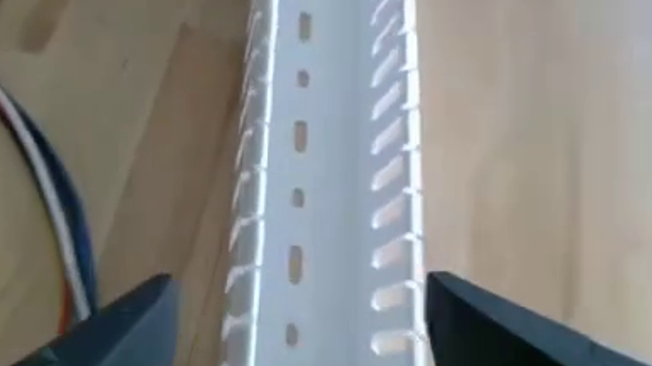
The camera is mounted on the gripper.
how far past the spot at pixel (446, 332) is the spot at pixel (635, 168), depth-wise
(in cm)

Close to 16.0 centimetres.

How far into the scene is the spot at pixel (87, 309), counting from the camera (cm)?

16.8 centimetres, roughly.

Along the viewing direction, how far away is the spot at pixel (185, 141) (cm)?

The spot at pixel (185, 141) sits about 19.9 centimetres away.

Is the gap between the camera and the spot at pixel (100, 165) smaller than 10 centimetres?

No

